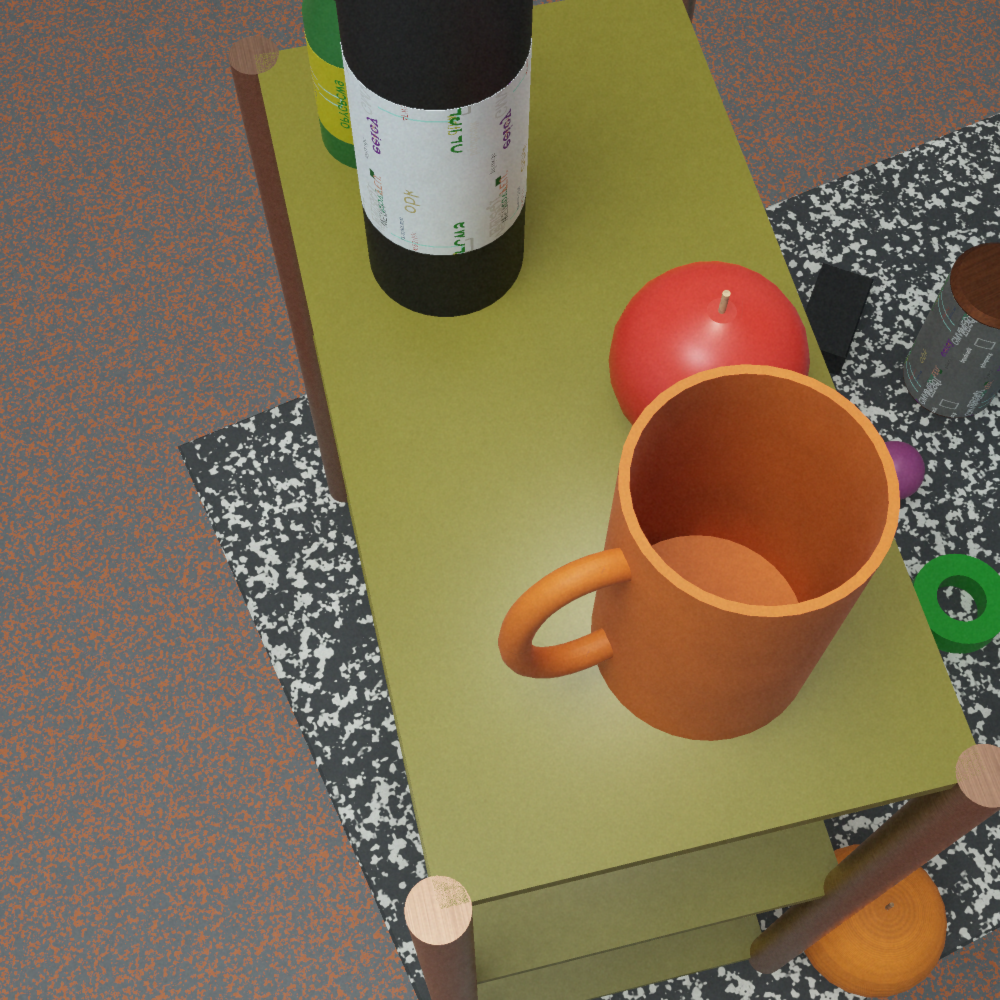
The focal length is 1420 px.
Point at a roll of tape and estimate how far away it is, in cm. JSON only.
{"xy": [973, 584], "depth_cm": 92.0}
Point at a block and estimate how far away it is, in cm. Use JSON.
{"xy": [836, 312], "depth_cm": 99.6}
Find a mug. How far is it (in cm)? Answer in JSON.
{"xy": [735, 528], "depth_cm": 48.3}
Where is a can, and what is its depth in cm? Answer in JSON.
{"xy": [960, 339], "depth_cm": 90.9}
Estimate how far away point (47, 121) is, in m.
2.173
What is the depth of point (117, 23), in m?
2.259
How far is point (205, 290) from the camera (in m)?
2.041
